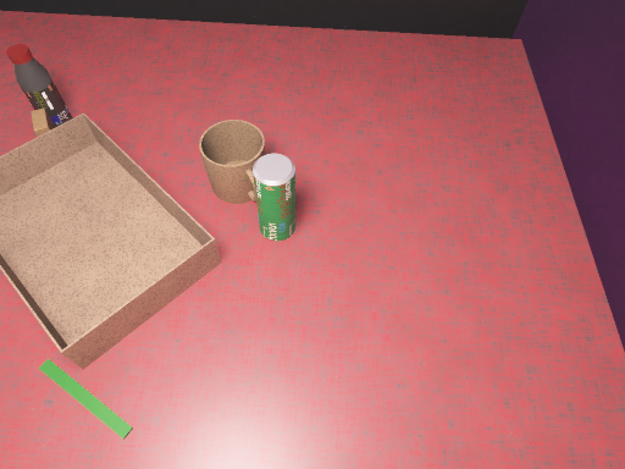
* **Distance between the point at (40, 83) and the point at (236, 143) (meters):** 0.309m
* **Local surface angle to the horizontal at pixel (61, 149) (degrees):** 90 deg
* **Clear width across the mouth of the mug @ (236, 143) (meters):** 0.086m
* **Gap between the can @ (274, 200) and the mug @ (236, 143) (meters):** 0.005m
